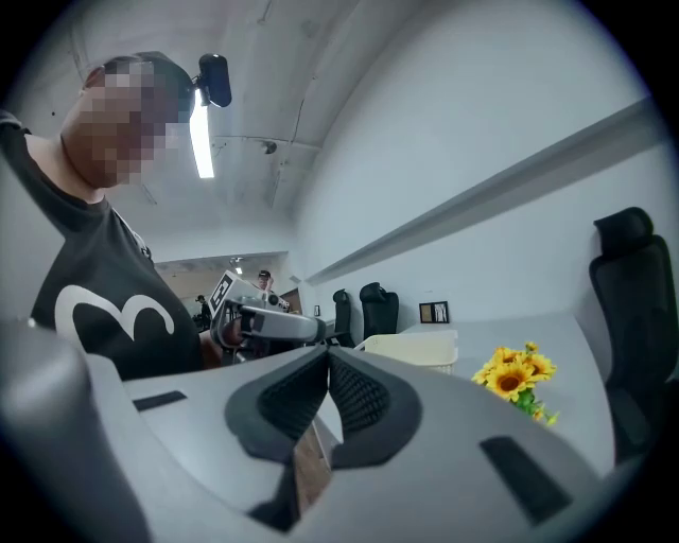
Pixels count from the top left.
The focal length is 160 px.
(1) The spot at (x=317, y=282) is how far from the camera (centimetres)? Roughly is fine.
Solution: roughly 273 cm
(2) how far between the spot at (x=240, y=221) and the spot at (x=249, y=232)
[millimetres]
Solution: roughly 293 mm
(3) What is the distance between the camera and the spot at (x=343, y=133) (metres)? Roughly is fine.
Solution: roughly 1.40 m
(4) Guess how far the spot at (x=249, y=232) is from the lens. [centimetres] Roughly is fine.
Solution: roughly 270 cm
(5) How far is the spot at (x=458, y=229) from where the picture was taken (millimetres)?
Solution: roughly 813 mm
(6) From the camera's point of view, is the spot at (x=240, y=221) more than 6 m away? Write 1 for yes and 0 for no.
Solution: 0
